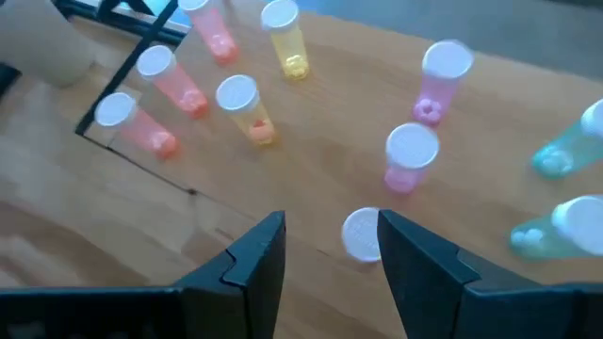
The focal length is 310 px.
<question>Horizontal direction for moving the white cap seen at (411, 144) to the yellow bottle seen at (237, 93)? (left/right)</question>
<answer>Left</answer>
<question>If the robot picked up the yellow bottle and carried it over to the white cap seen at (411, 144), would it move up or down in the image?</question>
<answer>Down</answer>
